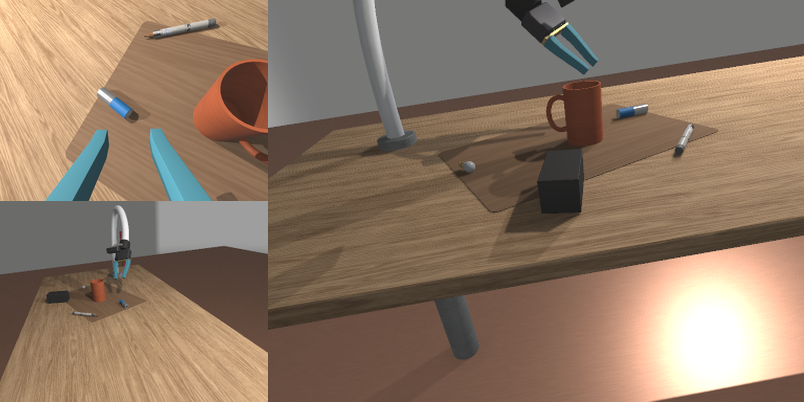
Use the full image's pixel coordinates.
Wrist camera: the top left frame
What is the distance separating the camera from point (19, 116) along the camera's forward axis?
0.297 metres

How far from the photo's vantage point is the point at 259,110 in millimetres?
178

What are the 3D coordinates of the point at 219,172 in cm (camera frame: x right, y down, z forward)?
(12.2, 10.3, 20.5)

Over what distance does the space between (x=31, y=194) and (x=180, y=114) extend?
28.4cm

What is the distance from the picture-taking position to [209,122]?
17.4 cm

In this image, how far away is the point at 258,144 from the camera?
0.208m

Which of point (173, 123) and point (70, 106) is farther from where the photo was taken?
point (70, 106)

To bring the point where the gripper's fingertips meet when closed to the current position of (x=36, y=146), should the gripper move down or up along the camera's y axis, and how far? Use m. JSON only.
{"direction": "down", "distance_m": 0.054}

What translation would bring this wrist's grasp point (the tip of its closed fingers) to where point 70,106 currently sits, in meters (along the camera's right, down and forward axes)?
(-0.121, -0.021, 0.157)

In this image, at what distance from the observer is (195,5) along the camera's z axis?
1.031 feet

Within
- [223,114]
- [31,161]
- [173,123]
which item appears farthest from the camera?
[31,161]

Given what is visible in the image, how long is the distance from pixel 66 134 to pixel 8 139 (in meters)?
0.124

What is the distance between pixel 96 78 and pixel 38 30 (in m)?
0.237

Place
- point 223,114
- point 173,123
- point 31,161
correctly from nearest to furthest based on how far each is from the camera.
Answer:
point 223,114
point 173,123
point 31,161

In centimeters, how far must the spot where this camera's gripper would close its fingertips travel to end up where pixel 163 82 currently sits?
16.5

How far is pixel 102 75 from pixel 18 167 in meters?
0.228

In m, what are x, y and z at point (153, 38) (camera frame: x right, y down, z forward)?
(0.040, -0.131, 0.303)

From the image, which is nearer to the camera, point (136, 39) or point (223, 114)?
point (223, 114)

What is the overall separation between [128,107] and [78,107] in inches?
4.15

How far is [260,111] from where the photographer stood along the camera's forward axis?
176 millimetres

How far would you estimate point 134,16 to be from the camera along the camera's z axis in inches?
13.18

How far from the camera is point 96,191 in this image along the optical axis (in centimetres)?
22.6

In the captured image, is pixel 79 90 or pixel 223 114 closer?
pixel 223 114

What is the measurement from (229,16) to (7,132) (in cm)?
50.7

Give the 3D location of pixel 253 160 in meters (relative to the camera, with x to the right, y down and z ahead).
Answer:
(0.169, 0.085, 0.203)

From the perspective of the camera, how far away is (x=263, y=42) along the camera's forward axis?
26.0 cm

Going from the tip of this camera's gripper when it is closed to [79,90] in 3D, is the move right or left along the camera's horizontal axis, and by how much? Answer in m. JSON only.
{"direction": "left", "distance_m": 0.107}
